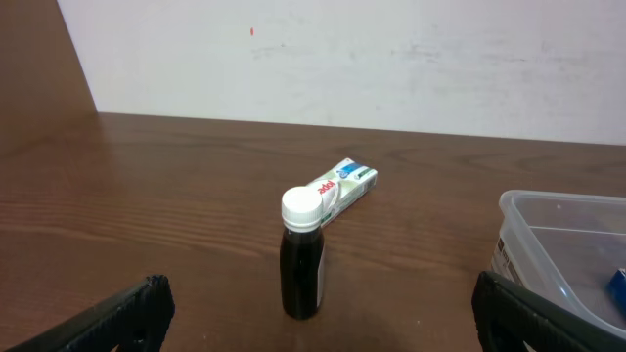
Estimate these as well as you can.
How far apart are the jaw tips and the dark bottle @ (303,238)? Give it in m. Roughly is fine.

~0.14 meters

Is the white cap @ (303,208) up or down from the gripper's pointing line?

down

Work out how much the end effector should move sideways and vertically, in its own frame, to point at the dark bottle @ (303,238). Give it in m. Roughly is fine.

0.01 meters left, 0.07 meters down

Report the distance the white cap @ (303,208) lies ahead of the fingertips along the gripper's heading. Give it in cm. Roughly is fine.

~12 centimeters

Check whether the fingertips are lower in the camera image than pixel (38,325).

no

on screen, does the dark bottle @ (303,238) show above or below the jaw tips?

above

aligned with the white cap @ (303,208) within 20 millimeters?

no

